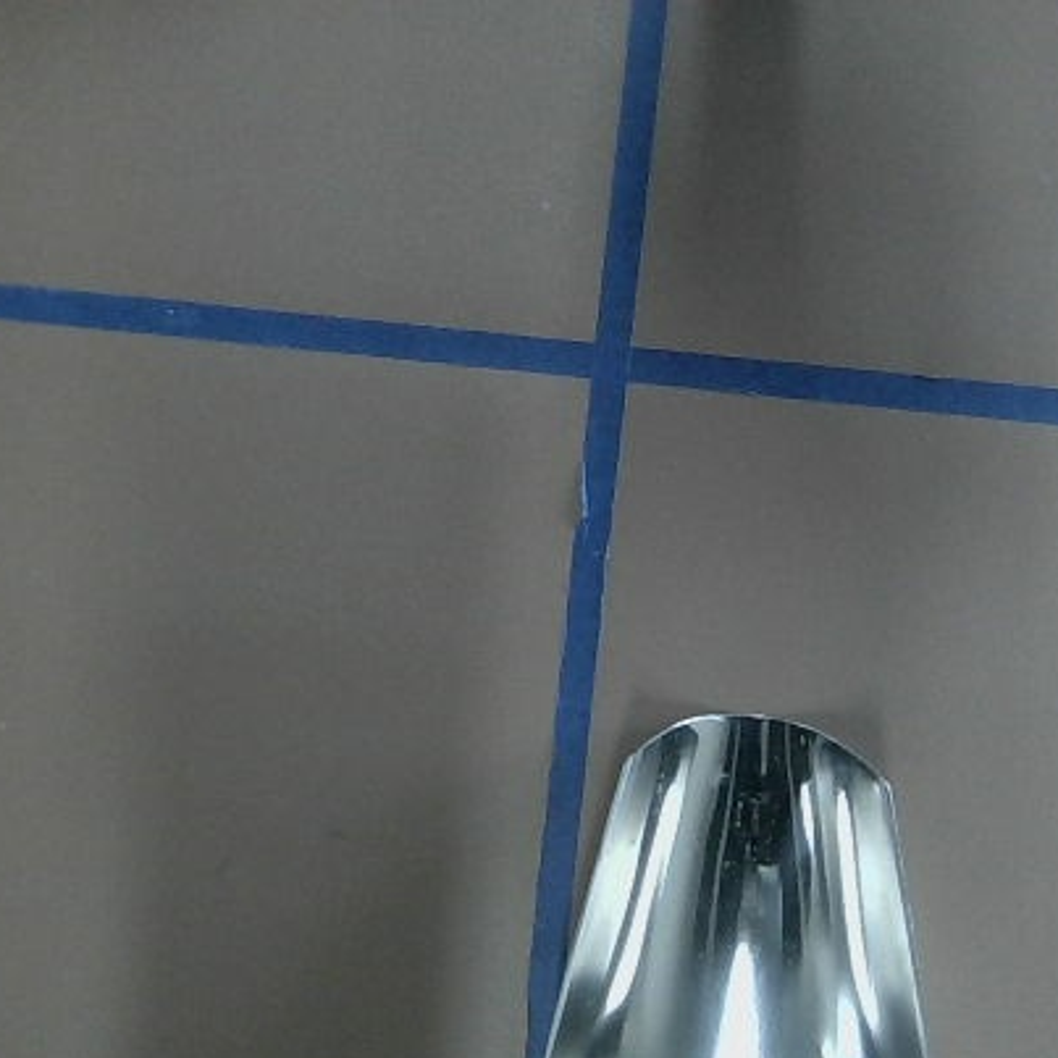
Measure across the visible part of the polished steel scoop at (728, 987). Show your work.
Physical span ≈ 9.2 cm
Edge pixels: (563, 987), (917, 987)
Span in pixels = 917 − 563 = 354 px
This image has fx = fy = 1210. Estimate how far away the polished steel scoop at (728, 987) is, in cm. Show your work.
Distance from the camera = focal length × physical span / span in pixels = 1210 × 9.2 / 354 = 31.4 cm
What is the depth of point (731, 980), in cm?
31.4
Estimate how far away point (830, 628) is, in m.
0.336
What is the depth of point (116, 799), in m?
0.336
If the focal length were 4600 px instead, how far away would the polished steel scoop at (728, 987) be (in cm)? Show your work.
Distance from the camera = focal length × physical span / span in pixels = 4600 × 9.2 / 354 = 119.5 cm
